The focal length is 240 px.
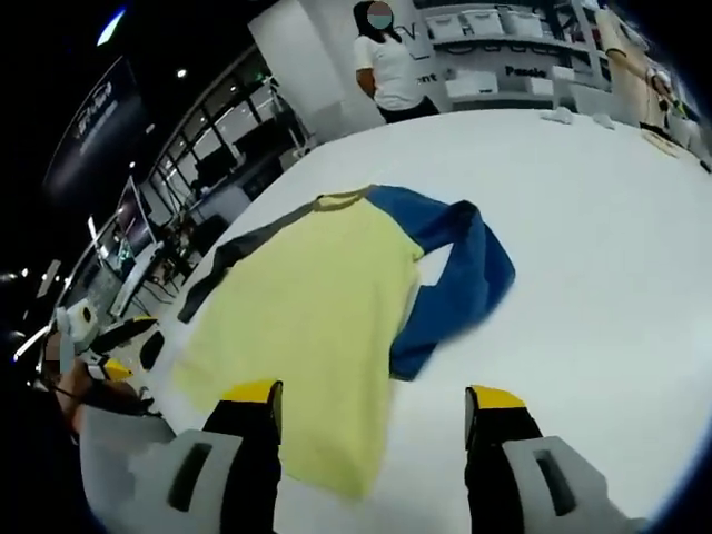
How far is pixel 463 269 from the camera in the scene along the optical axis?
0.209m

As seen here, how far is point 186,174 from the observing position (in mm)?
3578

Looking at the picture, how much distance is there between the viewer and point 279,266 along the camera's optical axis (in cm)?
35.2

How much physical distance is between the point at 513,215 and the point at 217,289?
0.519 metres

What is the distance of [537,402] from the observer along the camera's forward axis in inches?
4.64

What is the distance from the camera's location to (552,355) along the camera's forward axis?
134 millimetres

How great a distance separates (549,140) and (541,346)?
0.537 metres

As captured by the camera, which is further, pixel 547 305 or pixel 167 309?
pixel 167 309

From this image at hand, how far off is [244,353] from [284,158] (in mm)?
2428

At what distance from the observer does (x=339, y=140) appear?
960 millimetres

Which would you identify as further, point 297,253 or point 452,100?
point 452,100

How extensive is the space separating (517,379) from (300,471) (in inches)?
7.27

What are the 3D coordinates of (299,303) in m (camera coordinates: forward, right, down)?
(0.276, -0.084, 0.029)

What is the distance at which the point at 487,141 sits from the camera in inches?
17.28

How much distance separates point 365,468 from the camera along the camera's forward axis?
0.422 feet

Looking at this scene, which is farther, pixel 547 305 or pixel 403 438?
pixel 547 305

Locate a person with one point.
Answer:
(389, 67)

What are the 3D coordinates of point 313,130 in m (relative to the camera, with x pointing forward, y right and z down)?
(2.063, -0.583, -1.555)
